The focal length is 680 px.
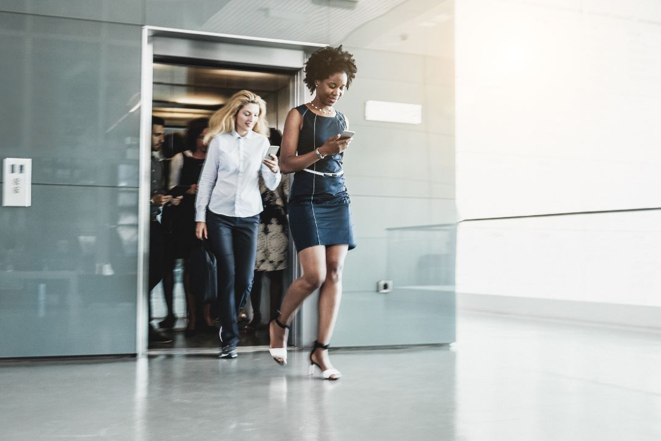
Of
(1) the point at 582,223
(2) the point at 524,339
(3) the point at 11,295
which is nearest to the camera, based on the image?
(3) the point at 11,295

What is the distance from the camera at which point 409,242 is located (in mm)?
4867

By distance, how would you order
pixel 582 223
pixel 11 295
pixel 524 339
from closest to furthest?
pixel 11 295
pixel 524 339
pixel 582 223

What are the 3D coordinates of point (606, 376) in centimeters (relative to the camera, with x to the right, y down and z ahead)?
(150, 85, 374)

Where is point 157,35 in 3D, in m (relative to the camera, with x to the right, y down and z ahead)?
(-1.11, -1.19, 4.38)

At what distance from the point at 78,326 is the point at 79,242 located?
19.9 inches

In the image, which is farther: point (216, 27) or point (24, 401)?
point (216, 27)

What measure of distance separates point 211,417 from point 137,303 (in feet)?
5.63

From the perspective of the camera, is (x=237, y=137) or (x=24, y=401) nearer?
(x=24, y=401)

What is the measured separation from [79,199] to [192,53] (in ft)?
3.91

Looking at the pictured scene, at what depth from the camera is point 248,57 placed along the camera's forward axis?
15.0ft

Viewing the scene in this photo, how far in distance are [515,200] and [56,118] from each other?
7.10 meters

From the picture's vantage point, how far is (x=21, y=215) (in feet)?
13.1

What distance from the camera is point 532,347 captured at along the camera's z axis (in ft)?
16.2

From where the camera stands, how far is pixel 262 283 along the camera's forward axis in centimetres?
567

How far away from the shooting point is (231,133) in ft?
14.1

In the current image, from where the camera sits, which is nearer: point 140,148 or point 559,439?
point 559,439

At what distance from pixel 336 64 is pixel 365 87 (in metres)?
1.25

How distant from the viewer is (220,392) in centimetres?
315

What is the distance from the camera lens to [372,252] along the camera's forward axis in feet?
15.7

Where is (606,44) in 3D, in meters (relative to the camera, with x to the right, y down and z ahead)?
(3.66, -2.33, 9.11)

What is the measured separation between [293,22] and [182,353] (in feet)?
7.57

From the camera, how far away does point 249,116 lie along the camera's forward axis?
14.0 ft
